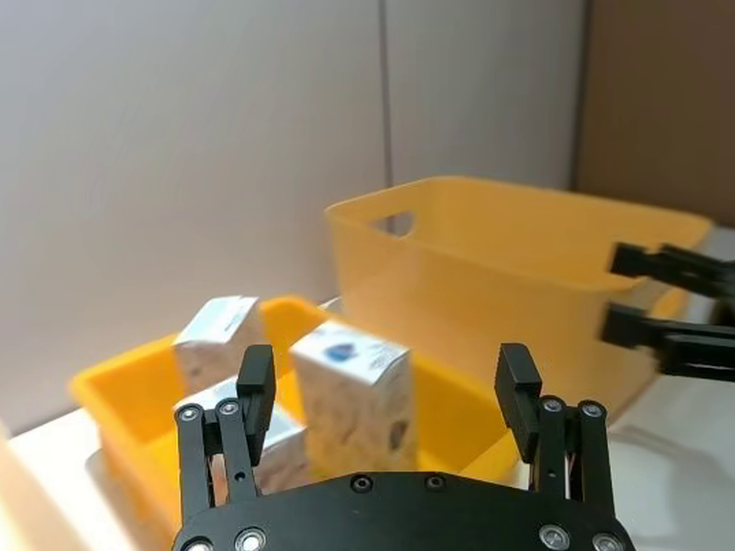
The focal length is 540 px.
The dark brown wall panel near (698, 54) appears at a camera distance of 722 mm.
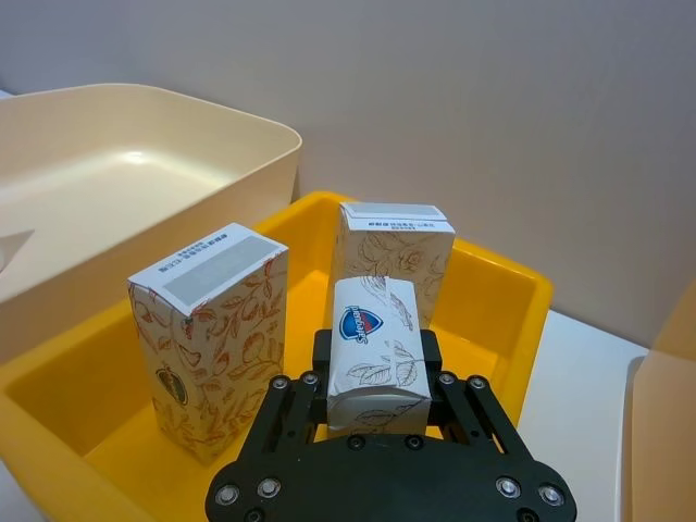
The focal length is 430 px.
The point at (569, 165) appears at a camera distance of 316 mm.
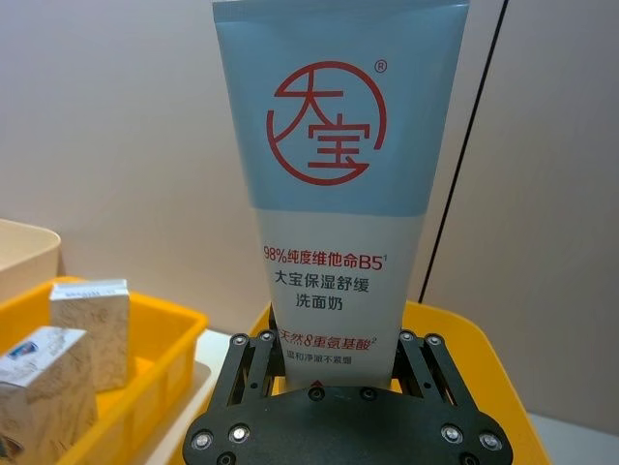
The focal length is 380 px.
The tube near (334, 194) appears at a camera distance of 100 mm.
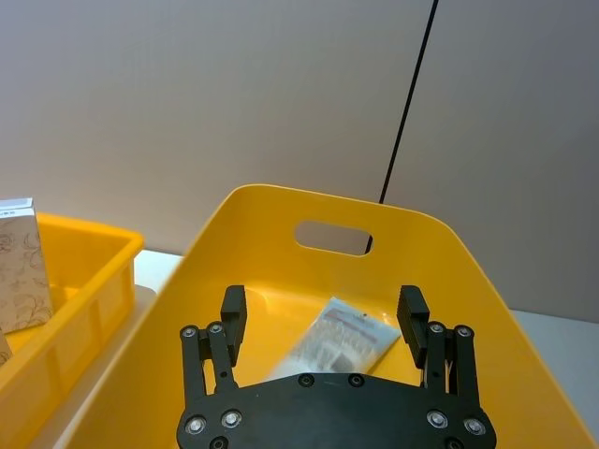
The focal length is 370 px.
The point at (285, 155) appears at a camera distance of 375 mm.
